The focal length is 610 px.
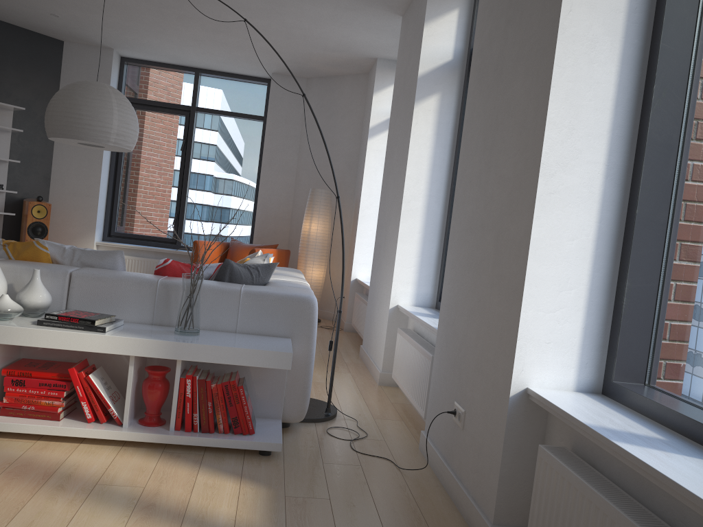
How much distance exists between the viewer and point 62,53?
24.5 feet

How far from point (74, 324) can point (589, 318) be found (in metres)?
2.13

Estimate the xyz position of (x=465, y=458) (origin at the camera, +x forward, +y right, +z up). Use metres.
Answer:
(2.50, 0.47, -0.80)

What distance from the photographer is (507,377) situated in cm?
217

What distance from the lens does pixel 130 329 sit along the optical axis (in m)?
2.84

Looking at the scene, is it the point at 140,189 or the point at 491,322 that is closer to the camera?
the point at 491,322

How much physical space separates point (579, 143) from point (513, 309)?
0.62 metres

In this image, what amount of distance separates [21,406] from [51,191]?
5.54 m

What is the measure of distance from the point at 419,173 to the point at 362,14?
187 centimetres

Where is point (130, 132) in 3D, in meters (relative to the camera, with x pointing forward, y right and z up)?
(4.13, -1.50, 0.89)

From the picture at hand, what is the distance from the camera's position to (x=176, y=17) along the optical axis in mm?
6042

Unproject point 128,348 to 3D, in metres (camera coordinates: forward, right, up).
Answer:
(2.67, -0.98, -0.37)

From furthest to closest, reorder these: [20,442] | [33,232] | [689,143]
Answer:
1. [33,232]
2. [20,442]
3. [689,143]

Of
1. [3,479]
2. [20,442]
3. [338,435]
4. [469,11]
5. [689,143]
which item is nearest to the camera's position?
[689,143]

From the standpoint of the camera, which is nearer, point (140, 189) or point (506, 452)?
point (506, 452)

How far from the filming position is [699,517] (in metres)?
1.39

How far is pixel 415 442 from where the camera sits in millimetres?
3247

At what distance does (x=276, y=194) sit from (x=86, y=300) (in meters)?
5.01

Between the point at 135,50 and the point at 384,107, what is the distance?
3.26 m

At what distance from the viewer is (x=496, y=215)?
2.47 m

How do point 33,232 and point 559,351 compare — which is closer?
point 559,351

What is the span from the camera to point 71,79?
24.6 ft

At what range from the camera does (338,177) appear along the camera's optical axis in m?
7.45
